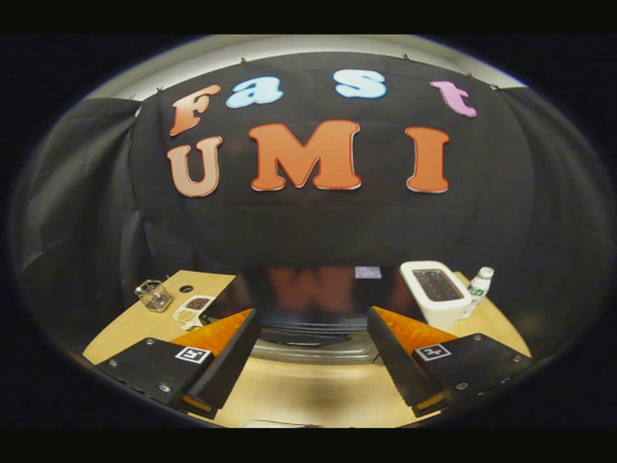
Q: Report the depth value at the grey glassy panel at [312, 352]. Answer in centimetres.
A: 33.9 cm
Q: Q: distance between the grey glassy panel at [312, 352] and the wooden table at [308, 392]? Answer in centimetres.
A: 10.4 cm
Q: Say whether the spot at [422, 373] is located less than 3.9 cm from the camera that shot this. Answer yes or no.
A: no
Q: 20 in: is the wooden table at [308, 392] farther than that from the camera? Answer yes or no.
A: no
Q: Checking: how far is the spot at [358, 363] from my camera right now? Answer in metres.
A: 0.332 m
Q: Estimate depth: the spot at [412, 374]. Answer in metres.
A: 0.069 m
